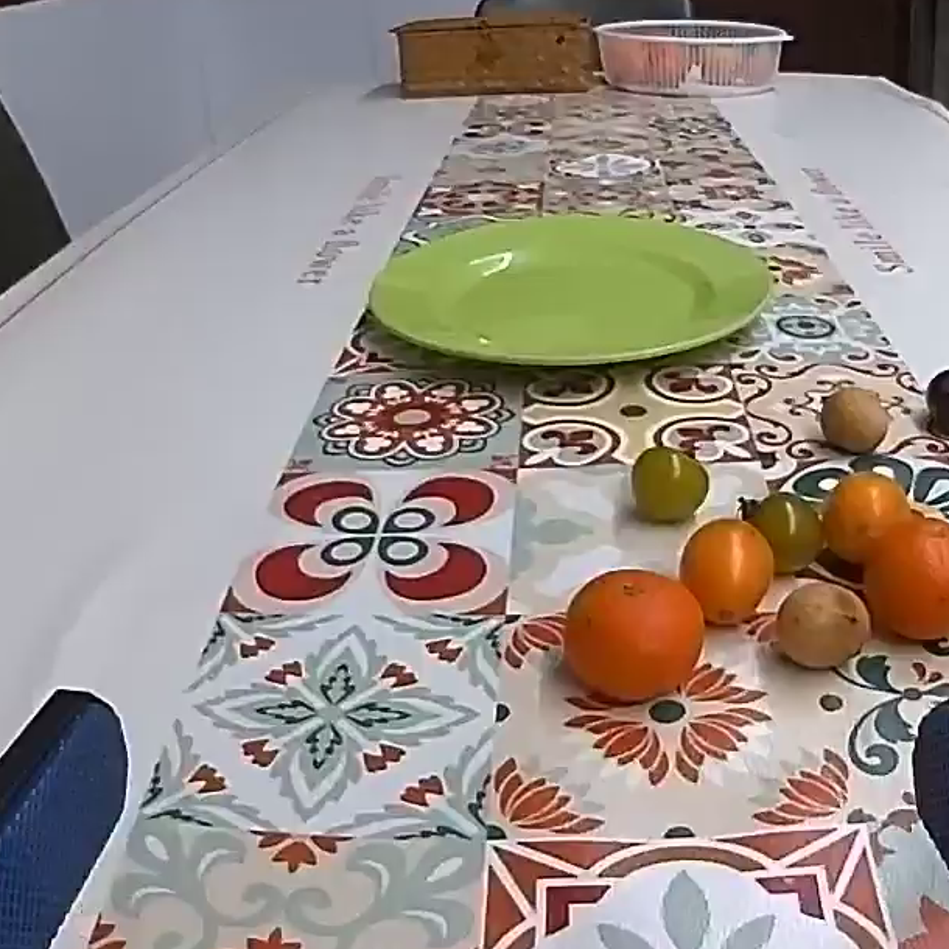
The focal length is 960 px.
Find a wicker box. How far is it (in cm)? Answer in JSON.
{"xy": [448, 55], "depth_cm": 120.2}
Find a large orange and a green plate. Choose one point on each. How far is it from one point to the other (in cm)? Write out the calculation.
Large orange: pixel (629, 623), depth ≈ 26.5 cm
Green plate: pixel (570, 287), depth ≈ 55.8 cm
Difference across the image ≈ 13.7 cm
Depth difference = 55.8 - 26.5 = 29.3 cm
Straight-line distance = √(difference across the image² + depth difference²) = √(13.7² + 29.3²) = 32.3 cm
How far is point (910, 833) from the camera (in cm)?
22.2
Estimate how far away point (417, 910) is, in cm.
21.4
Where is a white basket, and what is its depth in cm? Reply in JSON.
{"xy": [672, 55], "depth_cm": 115.8}
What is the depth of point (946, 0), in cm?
218.2
